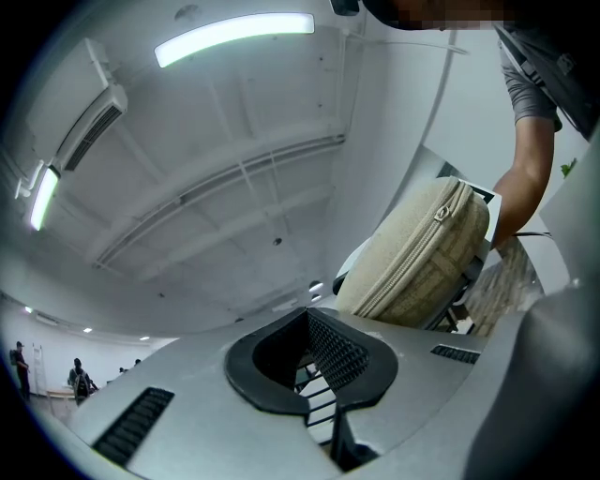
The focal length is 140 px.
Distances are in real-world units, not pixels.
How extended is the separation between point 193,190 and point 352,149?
2.962 metres

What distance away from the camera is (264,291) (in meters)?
7.288

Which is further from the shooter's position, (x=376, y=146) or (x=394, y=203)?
(x=394, y=203)

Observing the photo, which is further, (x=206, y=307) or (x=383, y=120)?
(x=206, y=307)

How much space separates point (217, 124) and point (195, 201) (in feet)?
4.168

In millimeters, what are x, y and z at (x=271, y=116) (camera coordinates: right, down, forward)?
(-500, -1836, 1744)

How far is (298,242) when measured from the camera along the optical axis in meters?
5.210

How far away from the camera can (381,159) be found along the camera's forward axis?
2.081 m

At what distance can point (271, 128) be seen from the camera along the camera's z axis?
188.4 centimetres

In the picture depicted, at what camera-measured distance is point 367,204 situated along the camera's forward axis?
290.3 cm

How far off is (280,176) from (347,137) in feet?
5.071

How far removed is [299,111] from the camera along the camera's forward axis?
6.025 feet

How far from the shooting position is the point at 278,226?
4010mm

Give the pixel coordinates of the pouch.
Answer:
[422, 258]

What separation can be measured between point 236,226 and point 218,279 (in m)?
2.892

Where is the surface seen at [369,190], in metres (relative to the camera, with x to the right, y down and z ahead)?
(1.325, -0.957, 2.668)

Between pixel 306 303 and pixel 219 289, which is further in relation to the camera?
pixel 306 303

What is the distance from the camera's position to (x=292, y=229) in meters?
4.427
